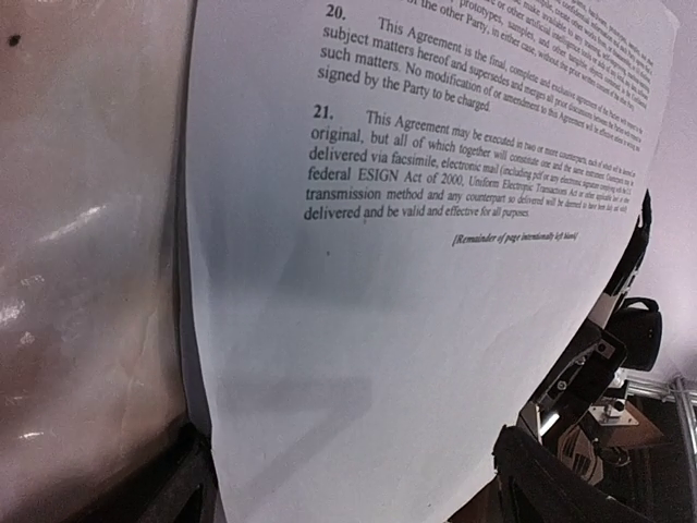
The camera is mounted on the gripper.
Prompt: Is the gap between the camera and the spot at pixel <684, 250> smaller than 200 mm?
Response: No.

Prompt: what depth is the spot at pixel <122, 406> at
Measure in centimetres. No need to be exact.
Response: 6 cm.

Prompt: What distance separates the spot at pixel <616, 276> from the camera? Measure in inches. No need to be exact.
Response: 8 in.

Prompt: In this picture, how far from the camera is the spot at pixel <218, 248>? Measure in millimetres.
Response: 78 mm.

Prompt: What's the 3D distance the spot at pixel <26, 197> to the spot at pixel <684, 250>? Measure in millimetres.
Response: 795 mm.

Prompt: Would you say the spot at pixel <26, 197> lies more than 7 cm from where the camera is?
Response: No.

